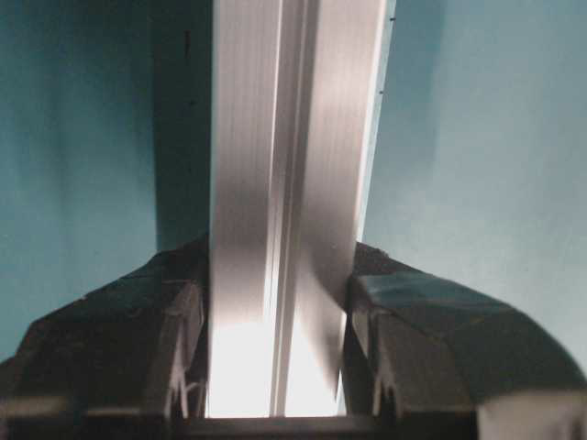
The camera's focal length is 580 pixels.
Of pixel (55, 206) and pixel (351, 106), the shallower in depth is pixel (351, 106).
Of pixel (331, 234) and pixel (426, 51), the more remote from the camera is pixel (426, 51).
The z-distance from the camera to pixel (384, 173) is 161 mm.
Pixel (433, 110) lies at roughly 155 mm from the camera.
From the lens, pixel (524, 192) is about 164 mm away.
